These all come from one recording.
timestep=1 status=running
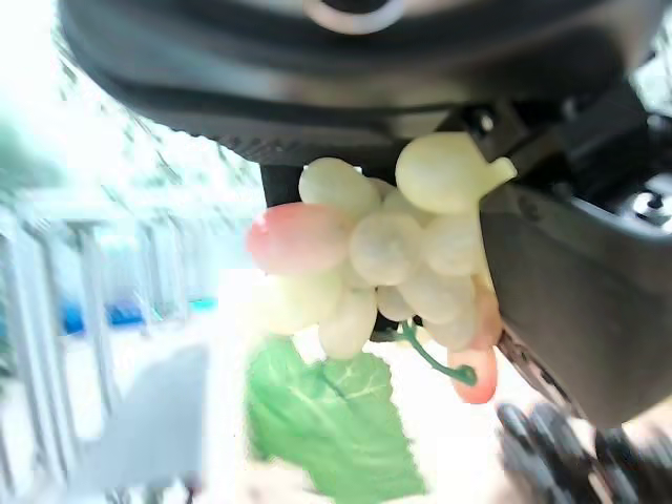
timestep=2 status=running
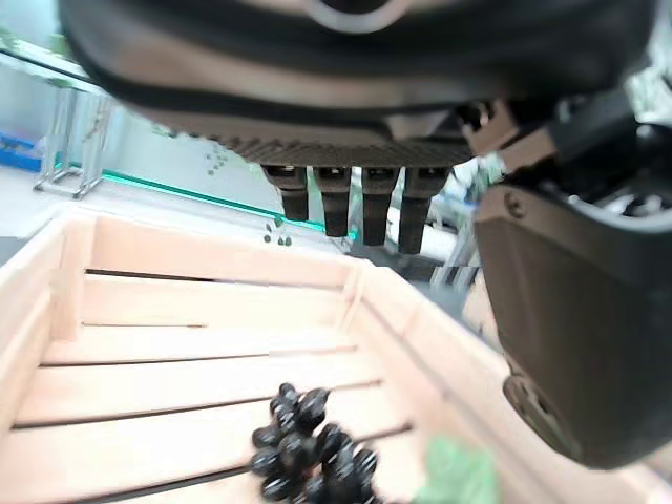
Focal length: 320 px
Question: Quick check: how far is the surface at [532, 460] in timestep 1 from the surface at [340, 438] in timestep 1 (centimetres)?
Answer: 18.1 centimetres

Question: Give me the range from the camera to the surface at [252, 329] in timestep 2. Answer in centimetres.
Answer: 39.7 centimetres

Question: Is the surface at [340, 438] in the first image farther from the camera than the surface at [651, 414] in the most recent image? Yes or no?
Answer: yes

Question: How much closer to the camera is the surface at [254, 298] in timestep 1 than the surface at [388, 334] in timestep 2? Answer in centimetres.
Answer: 31.4 centimetres

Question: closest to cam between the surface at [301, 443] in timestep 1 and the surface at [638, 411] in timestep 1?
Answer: the surface at [638, 411] in timestep 1

